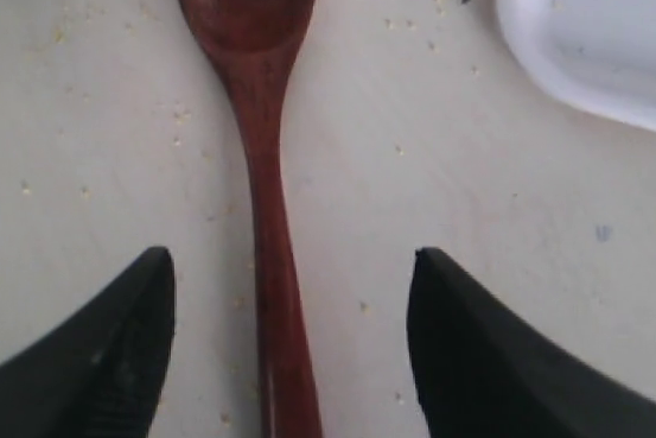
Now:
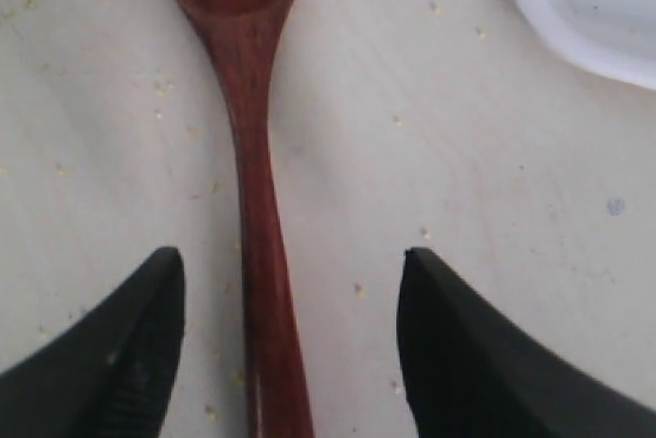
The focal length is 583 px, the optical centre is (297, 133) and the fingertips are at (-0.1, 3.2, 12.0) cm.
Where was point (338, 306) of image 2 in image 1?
[346, 324]
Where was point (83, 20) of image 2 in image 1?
[109, 55]
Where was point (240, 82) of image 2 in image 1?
[254, 114]
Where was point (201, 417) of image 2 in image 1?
[217, 424]
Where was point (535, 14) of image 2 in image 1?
[525, 56]
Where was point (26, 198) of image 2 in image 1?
[53, 217]
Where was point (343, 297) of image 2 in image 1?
[350, 315]
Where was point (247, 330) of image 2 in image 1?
[260, 345]
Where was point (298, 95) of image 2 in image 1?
[308, 127]
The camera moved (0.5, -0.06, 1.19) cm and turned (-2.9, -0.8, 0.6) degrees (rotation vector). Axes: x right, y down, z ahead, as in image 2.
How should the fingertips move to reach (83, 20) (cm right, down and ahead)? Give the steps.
Same point in image 1: (109, 55)
Lens distortion: small
Without the rotation = (109, 55) rotated by (2.9, 0.8, -0.6) degrees = (116, 27)
Disparity in x = 116 - 83 = 33 px
Pixels from centre = 116 - 297 = -181 px
Depth = (focal length × move right - pixels from centre × move ahead) / disparity = (583 × 0.5 - (-181) × 1.19) / 33 = (291.5 - (-215.39)) / 33 = 506.89 / 33 = 15.4 cm
Right of the camera = (x - centre x) × depth / focal length = (83 - 297) × 15.4 / 583 = -5.7 cm
Down from the camera = (y - centre y) × depth / focal length = (20 - 133) × 15.4 / 583 = -3.0 cm
Offset = (right, down, depth) - fingertips = (-5.7, -3.0, 15.4) - (-0.1, 3.2, 12.0) = (-5.6, -6.2, 3.4) cm
Between the fingers? no
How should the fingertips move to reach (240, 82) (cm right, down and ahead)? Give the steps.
Same point in image 1: (254, 114)
Lens distortion: small
Without the rotation = (254, 114) rotated by (2.9, 0.8, -0.6) degrees = (262, 85)
Disparity in x = 262 - 240 = 22 px
Pixels from centre = 262 - 297 = -35 px
Depth = (focal length × move right - pixels from centre × move ahead) / disparity = (583 × 0.5 - (-35) × 1.19) / 22 = (291.5 - (-41.65)) / 22 = 333.15 / 22 = 15.1 cm
Right of the camera = (x - centre x) × depth / focal length = (240 - 297) × 15.1 / 583 = -1.5 cm
Down from the camera = (y - centre y) × depth / focal length = (82 - 133) × 15.1 / 583 = -1.3 cm
Offset = (right, down, depth) - fingertips = (-1.5, -1.3, 15.1) - (-0.1, 3.2, 12.0) = (-1.4, -4.5, 3.1) cm
Between the fingers? no
